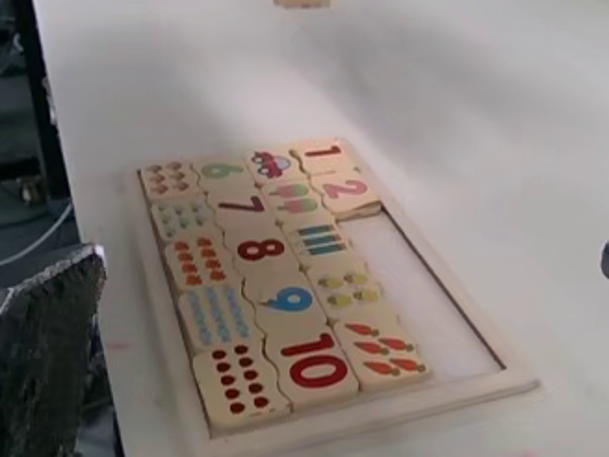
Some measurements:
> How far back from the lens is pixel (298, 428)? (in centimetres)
24.8
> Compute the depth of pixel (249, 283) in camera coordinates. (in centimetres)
30.5
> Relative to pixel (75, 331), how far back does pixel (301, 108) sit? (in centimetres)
36.3
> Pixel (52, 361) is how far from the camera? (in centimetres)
8.2
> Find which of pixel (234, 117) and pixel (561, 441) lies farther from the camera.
pixel (234, 117)
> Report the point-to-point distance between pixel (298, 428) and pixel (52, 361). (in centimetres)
17.6
